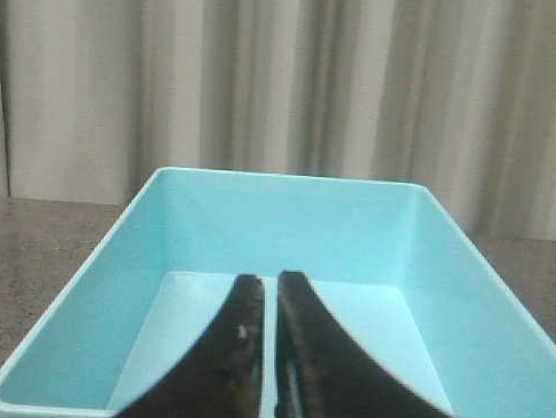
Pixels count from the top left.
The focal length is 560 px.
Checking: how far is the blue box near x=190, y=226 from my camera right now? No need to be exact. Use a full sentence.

The depth of the blue box near x=190, y=226 is 51 cm.

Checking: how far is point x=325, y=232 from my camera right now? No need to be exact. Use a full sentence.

The depth of point x=325, y=232 is 51 cm.

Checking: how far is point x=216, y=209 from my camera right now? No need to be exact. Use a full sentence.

The depth of point x=216, y=209 is 50 cm.

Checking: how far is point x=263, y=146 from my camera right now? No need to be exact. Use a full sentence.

The depth of point x=263, y=146 is 70 cm.

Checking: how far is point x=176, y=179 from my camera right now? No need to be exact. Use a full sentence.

The depth of point x=176, y=179 is 49 cm.

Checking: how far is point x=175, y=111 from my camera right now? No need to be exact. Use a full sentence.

The depth of point x=175, y=111 is 67 cm.

